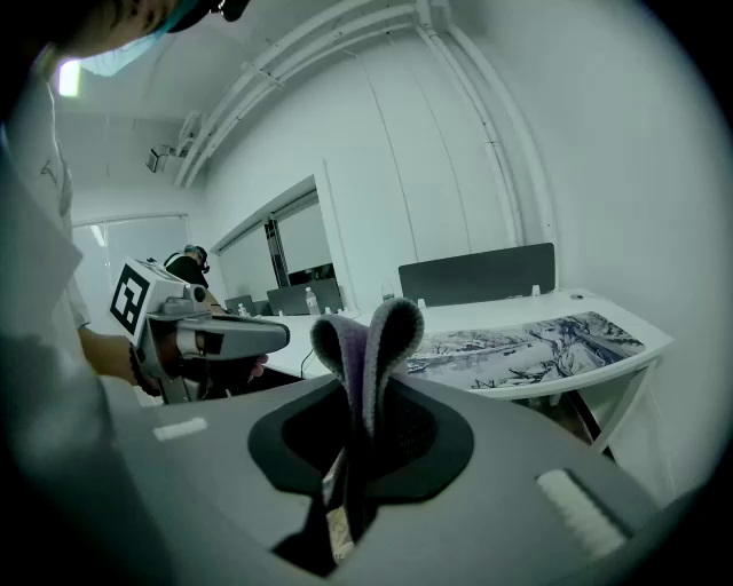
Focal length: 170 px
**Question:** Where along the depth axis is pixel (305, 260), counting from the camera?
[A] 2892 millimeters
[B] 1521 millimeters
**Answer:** B

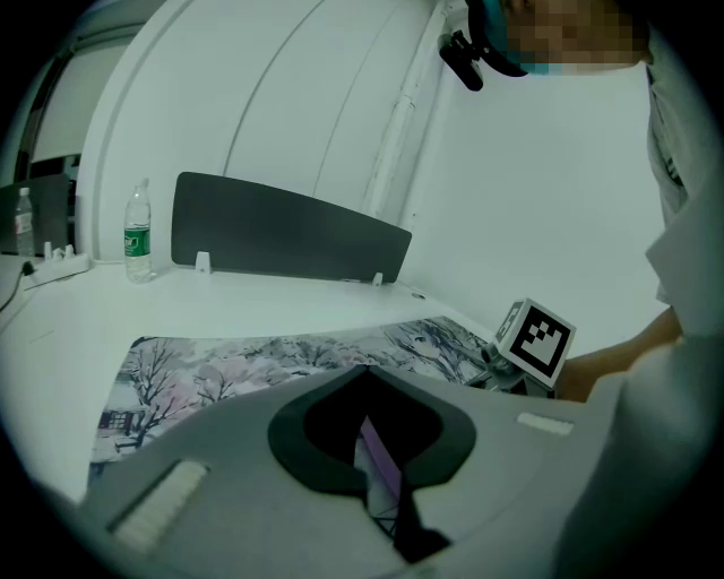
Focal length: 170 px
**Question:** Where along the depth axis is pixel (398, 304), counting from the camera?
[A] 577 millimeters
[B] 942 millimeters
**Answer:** A

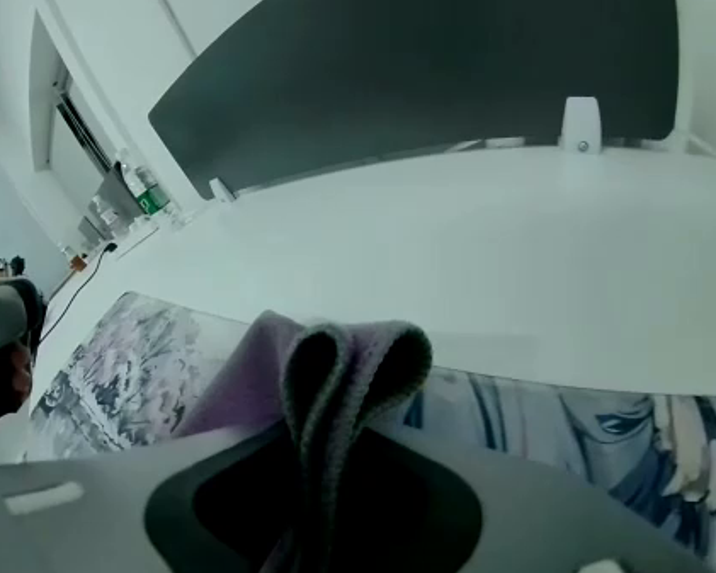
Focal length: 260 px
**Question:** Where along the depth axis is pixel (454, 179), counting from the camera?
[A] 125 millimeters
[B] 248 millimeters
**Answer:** B

